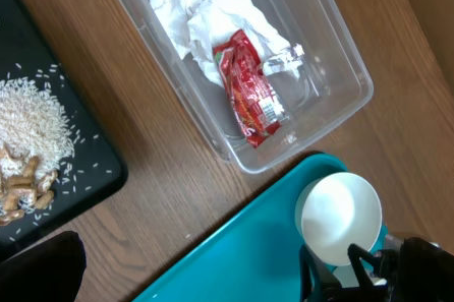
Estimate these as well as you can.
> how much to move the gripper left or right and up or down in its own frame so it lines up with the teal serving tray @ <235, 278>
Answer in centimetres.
0.9 cm left; 28.9 cm down
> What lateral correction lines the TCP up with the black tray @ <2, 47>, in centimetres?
26.2 cm left
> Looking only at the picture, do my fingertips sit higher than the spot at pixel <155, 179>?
nope
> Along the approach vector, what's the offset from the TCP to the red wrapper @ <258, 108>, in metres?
0.314 m
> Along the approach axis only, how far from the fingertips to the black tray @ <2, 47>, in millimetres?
291 mm
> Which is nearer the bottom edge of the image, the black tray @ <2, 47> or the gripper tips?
the gripper tips
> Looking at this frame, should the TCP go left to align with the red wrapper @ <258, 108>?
nope
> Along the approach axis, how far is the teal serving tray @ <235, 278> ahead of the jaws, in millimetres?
234 mm
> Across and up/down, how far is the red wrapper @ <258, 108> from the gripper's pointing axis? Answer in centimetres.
2.0 cm right; 8.2 cm down
